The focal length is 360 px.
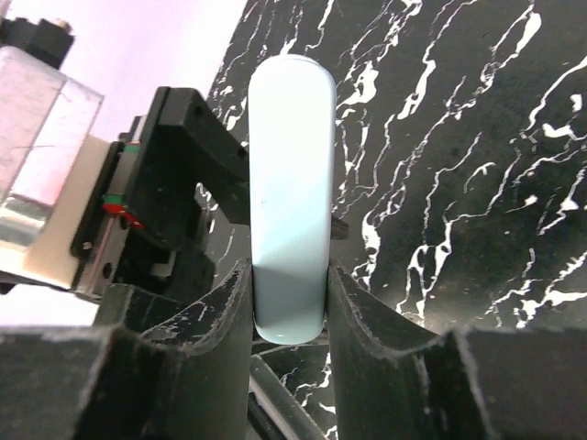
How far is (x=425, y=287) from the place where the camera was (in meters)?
0.28

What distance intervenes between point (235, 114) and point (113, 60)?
0.536 feet

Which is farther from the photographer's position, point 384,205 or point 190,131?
point 384,205

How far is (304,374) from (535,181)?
0.25m

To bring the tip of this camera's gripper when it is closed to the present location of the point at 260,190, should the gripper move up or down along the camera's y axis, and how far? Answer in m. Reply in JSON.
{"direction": "up", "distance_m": 0.030}

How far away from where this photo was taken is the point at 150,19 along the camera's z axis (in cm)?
44.3

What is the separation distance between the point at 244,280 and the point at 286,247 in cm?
1.9

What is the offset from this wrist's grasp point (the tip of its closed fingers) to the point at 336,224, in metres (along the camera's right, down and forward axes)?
(0.024, -0.019, 0.058)

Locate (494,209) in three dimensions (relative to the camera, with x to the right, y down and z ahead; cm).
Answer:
(14.1, -1.0, 25.5)

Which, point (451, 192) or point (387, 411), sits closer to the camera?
point (387, 411)

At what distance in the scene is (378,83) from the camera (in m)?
0.33

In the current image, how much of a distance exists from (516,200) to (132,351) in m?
0.27

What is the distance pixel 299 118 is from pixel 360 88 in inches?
9.99

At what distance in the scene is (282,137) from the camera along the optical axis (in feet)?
0.37

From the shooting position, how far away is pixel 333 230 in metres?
0.21

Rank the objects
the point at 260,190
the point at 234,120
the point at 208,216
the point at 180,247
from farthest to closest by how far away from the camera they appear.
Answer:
the point at 234,120 → the point at 208,216 → the point at 180,247 → the point at 260,190

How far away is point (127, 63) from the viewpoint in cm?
45.2

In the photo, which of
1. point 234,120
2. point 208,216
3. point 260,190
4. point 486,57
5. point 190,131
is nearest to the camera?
point 260,190

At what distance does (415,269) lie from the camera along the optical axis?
0.939ft

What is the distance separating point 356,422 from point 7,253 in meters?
0.12

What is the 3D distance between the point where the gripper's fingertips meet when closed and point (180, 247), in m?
0.06

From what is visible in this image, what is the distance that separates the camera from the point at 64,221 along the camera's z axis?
0.422 feet

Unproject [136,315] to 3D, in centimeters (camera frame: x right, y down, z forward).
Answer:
(-5.5, 3.2, 12.2)

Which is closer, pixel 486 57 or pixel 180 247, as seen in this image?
pixel 180 247

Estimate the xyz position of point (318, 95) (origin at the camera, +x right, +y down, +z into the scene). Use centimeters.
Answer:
(0.7, -3.9, 10.9)

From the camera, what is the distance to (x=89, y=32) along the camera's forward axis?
0.41 m

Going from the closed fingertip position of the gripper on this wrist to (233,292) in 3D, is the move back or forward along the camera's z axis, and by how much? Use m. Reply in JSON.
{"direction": "back", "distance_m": 0.044}
